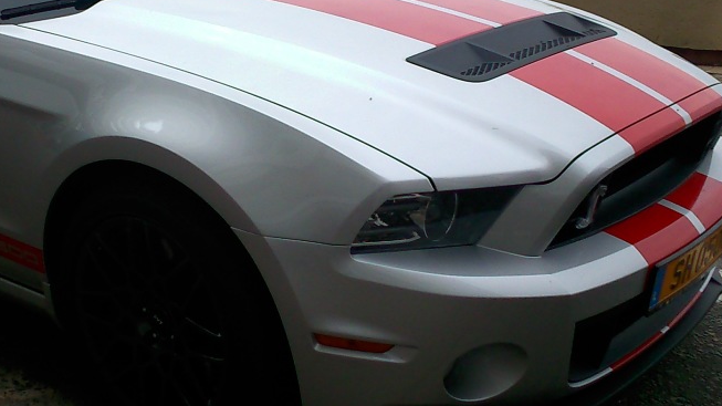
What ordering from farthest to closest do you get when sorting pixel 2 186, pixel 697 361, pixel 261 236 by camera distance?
pixel 697 361, pixel 2 186, pixel 261 236

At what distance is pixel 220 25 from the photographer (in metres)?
2.76

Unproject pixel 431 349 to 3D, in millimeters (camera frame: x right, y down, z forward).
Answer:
(143, 298, 2235)

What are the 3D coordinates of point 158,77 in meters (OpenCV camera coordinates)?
(-0.47, -0.29, 2.47)

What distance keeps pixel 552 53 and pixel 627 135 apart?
436mm

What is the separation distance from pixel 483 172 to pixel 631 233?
469 millimetres

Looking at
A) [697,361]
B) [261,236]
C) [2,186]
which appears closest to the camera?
[261,236]

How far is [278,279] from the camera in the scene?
227cm

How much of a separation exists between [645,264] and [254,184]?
896mm

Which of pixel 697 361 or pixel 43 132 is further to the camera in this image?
pixel 697 361

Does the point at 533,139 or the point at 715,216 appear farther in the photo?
the point at 715,216

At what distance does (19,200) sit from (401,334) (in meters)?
1.13

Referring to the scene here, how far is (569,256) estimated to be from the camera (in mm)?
2355

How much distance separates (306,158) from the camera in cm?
224

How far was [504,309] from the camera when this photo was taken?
2.23 metres

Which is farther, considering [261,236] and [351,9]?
[351,9]

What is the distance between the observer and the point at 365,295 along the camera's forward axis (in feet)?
7.29

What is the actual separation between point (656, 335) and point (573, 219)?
0.48m

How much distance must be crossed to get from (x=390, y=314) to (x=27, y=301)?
3.86 feet

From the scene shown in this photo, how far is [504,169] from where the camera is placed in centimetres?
227

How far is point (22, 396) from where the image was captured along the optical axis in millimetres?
2971

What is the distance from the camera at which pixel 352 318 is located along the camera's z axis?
2242 millimetres

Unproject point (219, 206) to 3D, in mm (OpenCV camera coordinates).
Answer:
(-307, 7, 2310)
